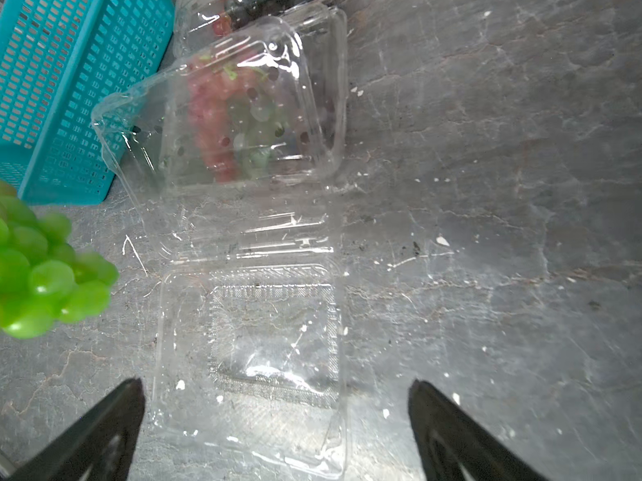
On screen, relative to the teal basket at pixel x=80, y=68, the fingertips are lower.
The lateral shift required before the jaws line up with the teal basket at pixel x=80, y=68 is 21.7 cm to the left.
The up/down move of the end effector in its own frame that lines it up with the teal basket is 10.7 cm up.
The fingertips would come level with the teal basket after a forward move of 27.5 cm.
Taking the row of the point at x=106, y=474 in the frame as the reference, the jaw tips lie above it.
